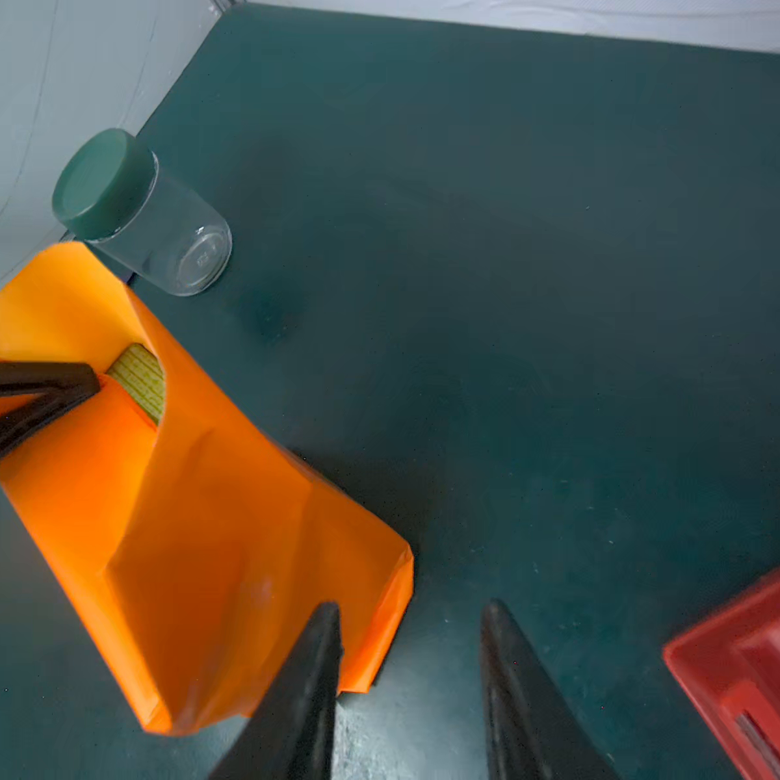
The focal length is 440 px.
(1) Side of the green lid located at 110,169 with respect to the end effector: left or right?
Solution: left
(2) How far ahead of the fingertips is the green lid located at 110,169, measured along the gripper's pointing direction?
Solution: roughly 0.293 metres
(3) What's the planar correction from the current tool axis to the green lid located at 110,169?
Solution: left 0.213 metres / up 0.075 metres
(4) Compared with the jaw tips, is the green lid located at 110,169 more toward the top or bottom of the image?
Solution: top
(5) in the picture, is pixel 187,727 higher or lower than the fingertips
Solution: lower
